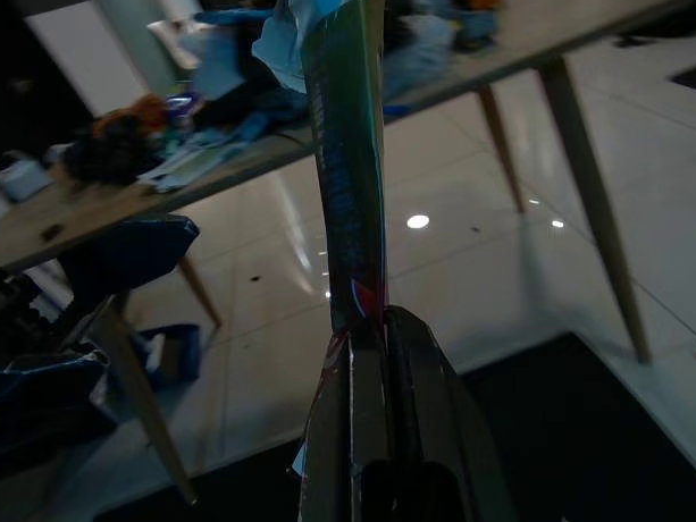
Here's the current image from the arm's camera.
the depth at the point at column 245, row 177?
~59.7 cm
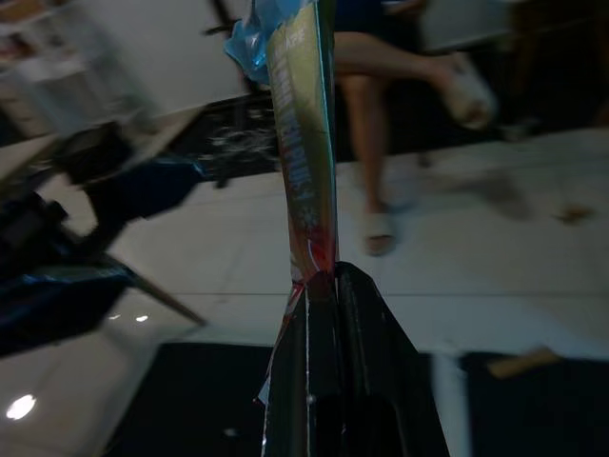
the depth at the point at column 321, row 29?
~10.5 cm
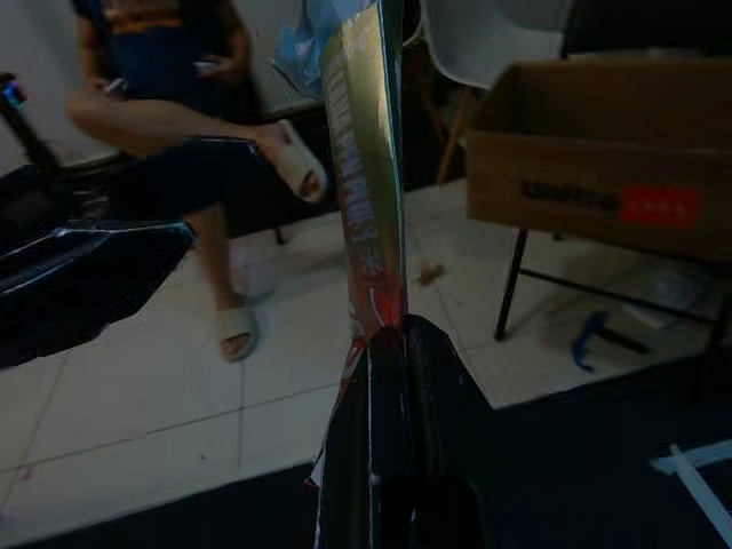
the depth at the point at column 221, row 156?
~19.2 cm
